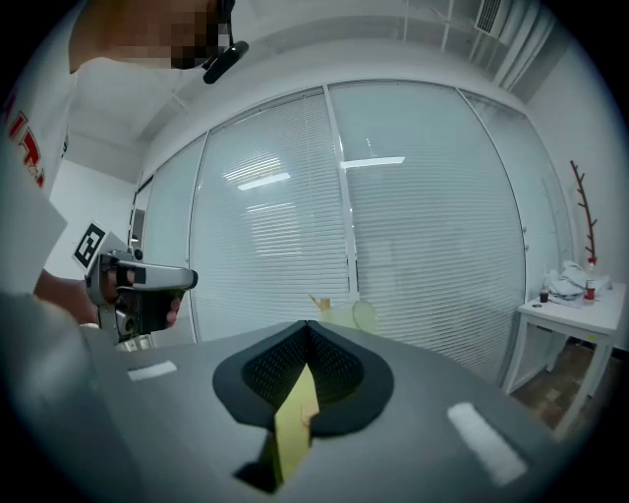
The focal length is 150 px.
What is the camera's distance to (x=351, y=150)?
0.68 metres

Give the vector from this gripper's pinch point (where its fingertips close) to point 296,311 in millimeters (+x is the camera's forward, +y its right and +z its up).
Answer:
(585, -83, -256)

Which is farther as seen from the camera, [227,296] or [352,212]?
[227,296]

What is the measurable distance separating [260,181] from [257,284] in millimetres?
579

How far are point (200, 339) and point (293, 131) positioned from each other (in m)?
1.55

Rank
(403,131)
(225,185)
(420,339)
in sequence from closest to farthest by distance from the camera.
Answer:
(420,339) → (403,131) → (225,185)

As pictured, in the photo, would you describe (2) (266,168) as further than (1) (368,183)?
Yes

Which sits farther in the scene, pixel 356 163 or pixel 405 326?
pixel 356 163

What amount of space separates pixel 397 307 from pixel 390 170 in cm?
63.8

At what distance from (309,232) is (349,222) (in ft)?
0.64

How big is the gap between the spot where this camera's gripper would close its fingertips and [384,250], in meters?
0.60

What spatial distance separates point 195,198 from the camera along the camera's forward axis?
906mm

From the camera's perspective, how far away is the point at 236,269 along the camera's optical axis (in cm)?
77.5

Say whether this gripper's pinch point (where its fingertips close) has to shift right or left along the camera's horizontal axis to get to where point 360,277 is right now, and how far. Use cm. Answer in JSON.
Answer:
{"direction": "right", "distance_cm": 20.7}

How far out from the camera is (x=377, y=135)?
0.65 meters

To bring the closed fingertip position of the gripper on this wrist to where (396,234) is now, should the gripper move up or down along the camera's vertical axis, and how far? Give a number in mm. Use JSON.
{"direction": "up", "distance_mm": 117}

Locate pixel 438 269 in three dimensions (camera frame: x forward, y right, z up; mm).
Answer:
(543, 551, -93)

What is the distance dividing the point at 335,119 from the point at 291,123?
29.1 cm

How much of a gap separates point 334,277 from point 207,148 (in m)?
1.41

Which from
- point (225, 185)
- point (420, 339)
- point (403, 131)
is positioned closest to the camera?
point (420, 339)

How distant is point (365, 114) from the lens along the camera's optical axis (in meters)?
0.67

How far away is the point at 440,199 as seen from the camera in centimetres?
55.6

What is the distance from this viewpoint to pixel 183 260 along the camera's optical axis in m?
0.88

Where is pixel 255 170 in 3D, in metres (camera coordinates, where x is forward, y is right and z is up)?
(0.802, -0.361, 0.475)

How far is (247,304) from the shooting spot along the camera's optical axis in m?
0.74

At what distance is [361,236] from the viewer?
642mm

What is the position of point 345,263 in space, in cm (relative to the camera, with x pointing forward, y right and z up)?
(66.3, 13.9, -6.8)
